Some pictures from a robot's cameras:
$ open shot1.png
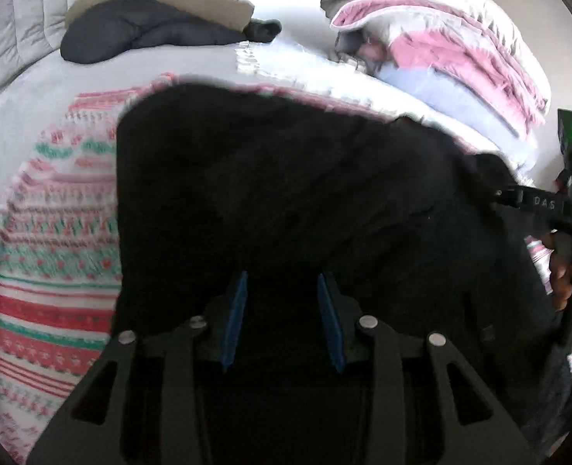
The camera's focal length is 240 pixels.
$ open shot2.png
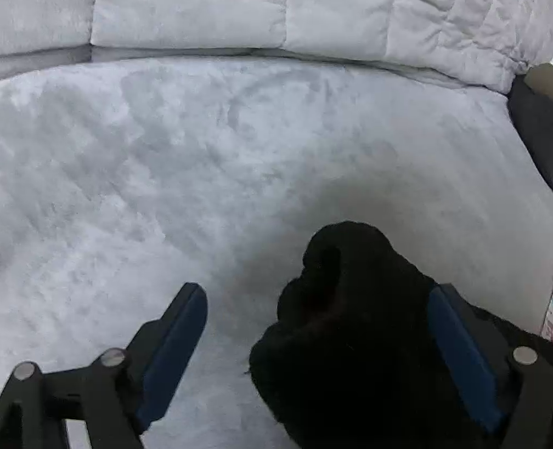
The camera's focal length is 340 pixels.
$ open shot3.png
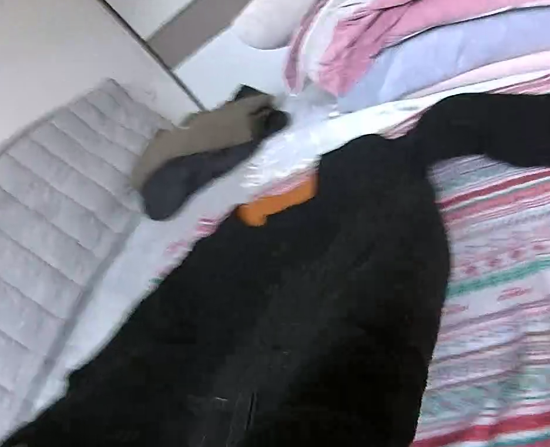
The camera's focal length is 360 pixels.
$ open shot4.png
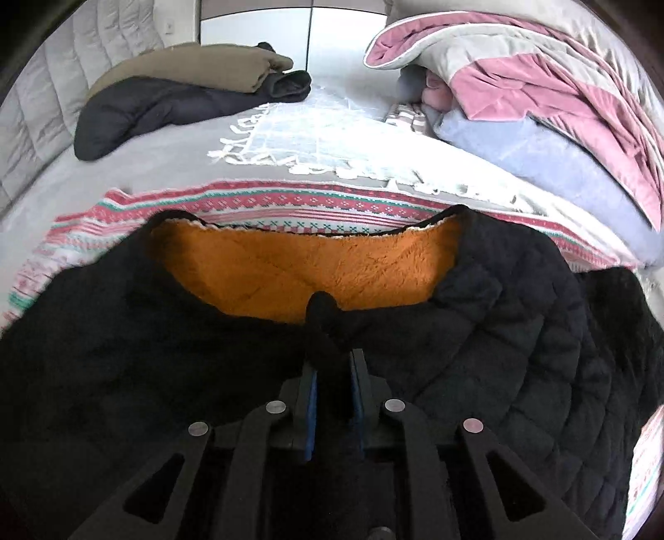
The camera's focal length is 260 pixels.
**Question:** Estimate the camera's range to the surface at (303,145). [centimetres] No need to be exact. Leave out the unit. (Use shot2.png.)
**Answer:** 27

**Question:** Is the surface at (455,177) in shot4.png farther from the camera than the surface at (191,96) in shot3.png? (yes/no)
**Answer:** no

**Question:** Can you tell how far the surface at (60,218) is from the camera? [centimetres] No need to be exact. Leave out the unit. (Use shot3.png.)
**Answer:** 113

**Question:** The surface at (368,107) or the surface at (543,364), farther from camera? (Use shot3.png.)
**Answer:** surface at (368,107)

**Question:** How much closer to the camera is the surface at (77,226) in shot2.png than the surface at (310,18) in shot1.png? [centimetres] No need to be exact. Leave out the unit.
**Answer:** 107

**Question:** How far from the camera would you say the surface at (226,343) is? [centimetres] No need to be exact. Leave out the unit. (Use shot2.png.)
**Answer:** 17

